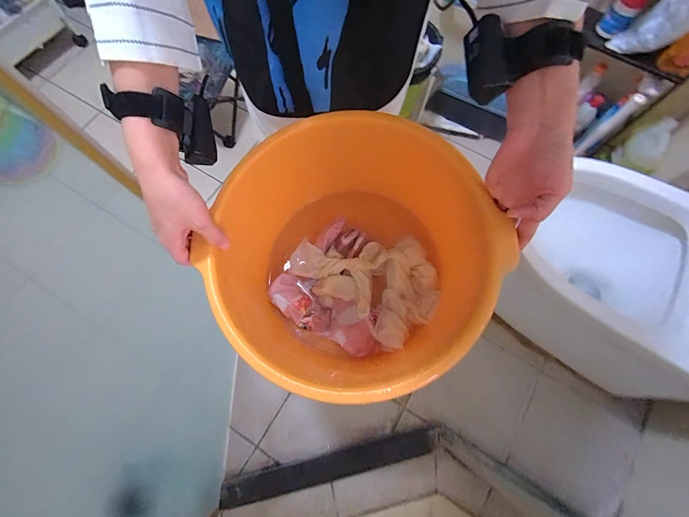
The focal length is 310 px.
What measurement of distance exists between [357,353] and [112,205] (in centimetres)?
119.7

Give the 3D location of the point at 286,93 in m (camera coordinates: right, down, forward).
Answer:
(-0.092, -0.263, 0.487)

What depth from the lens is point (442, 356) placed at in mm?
326

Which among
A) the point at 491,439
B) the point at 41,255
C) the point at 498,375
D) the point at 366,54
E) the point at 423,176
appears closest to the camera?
the point at 423,176

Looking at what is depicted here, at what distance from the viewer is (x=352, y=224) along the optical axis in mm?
600

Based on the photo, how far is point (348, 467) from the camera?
2.728ft

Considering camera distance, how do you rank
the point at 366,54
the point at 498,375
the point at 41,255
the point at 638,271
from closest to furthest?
the point at 366,54, the point at 638,271, the point at 498,375, the point at 41,255

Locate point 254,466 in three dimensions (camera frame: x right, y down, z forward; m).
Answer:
(-0.242, 0.561, 0.825)

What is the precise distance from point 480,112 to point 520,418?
3.422ft

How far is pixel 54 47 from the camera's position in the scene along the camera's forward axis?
4.074 feet

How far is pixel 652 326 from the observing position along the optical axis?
2.094ft

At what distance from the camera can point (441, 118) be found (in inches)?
47.34

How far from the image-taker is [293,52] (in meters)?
0.425

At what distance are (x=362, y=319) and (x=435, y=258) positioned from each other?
0.170 m

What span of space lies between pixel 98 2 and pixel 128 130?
0.308 ft

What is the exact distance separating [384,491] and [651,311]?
0.759 metres

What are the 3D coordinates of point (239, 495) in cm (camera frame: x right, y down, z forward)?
(-27.1, 60.9, 78.8)

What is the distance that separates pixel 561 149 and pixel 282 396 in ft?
2.867

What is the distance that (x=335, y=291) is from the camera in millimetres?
515

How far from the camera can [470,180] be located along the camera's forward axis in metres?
0.376

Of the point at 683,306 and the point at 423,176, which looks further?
the point at 683,306

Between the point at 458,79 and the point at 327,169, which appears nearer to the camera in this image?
the point at 327,169

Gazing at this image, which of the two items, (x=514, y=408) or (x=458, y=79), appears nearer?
(x=514, y=408)
